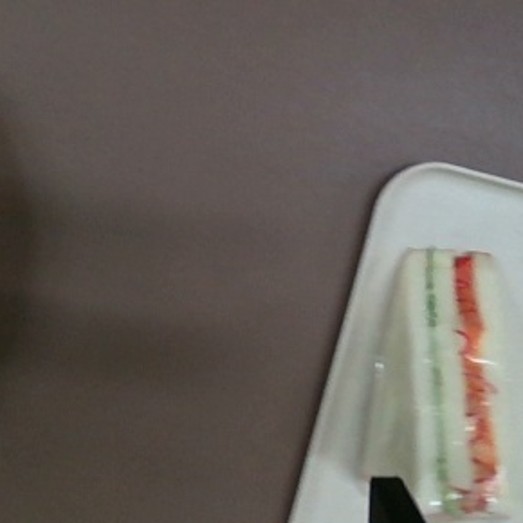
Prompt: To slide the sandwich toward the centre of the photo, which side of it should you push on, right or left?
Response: Right.

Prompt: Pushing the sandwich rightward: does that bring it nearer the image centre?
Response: No.

